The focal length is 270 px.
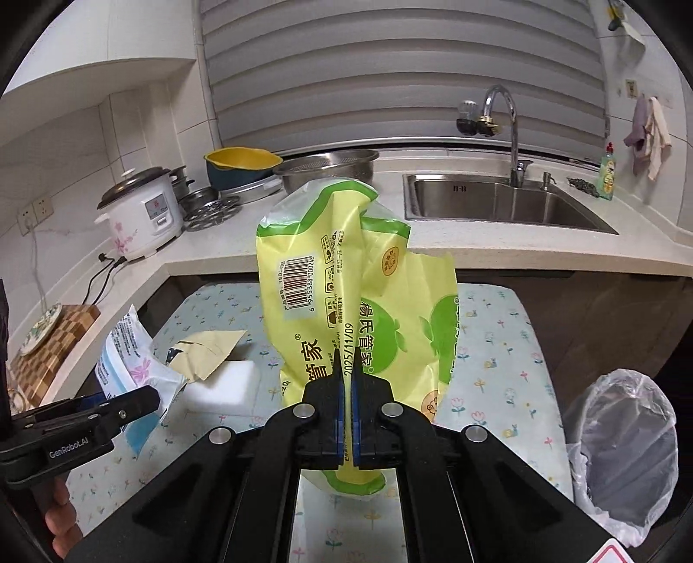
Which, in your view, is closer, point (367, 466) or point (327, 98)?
point (367, 466)

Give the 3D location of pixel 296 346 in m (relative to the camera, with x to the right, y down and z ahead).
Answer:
(-0.028, 0.030, 0.143)

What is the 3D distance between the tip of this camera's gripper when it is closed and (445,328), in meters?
0.059

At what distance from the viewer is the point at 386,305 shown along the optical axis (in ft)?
0.455

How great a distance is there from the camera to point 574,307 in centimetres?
43.9

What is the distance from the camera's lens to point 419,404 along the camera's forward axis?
131 mm

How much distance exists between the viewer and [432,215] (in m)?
0.852

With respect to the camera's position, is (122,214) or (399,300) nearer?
(399,300)

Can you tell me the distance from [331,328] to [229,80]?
3.808 feet

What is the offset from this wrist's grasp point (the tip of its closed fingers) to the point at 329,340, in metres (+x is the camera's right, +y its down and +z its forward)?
(-0.010, -0.012, 0.004)

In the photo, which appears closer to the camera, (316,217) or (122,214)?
(316,217)

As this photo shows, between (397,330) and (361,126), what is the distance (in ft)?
3.056

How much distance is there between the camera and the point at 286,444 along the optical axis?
6.5 centimetres

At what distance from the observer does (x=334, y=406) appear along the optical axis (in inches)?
3.43

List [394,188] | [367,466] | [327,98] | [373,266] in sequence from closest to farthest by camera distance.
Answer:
[367,466], [373,266], [394,188], [327,98]

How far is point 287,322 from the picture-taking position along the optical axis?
0.144 meters

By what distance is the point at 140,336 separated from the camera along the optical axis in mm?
180

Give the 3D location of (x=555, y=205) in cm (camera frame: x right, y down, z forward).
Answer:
(68.7, -28.6, 66.3)

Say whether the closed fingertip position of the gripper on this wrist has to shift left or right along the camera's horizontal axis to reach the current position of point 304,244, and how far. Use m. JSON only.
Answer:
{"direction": "left", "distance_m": 0.026}

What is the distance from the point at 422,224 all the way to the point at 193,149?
104.3 centimetres

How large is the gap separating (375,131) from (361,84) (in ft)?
0.625

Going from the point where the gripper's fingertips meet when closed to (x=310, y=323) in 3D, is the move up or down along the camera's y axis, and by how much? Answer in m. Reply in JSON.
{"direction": "up", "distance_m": 0.020}

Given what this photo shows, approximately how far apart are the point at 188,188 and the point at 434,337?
1.092 meters

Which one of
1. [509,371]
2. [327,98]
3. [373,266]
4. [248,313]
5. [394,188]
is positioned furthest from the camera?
[327,98]

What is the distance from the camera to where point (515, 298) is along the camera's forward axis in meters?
0.388

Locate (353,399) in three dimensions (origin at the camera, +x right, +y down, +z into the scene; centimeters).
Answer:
(0.2, 3.9, 9.1)

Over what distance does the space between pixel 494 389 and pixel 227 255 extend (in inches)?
20.26
